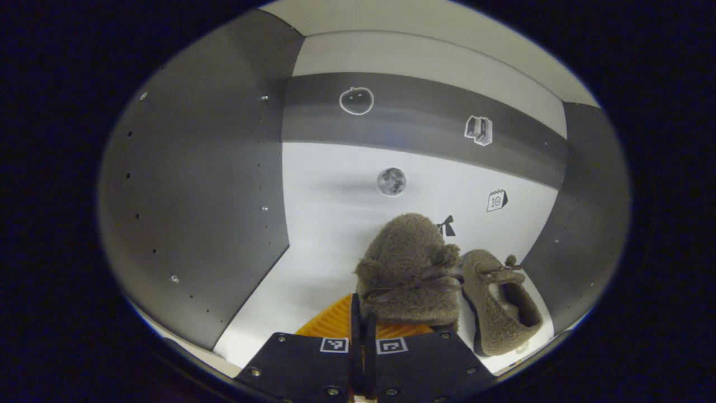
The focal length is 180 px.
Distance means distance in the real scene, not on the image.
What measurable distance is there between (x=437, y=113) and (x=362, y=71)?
105mm

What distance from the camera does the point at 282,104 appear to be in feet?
0.579

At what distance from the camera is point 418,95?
0.530 feet

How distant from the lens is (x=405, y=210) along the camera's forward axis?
225 millimetres

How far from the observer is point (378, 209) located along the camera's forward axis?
0.229m

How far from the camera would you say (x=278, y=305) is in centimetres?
18.0

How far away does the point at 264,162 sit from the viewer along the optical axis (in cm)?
18.1

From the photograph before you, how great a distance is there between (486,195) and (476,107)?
13.5cm

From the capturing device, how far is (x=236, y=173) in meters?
0.140

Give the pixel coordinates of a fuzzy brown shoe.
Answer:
(407,268)

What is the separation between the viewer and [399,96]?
0.165m

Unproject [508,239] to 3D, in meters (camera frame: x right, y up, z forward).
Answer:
(0.262, -0.072, 0.224)

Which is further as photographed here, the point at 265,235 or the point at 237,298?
the point at 265,235

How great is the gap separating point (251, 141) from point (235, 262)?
14.7cm

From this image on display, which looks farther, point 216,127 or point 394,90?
point 394,90

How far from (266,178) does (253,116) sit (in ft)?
0.283

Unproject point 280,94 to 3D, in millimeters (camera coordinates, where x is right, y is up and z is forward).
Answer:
(-95, 151, 163)

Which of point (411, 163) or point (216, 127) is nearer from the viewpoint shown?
point (216, 127)

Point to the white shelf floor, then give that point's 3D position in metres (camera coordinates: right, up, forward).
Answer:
(305,280), at (-0.078, -0.127, 0.231)
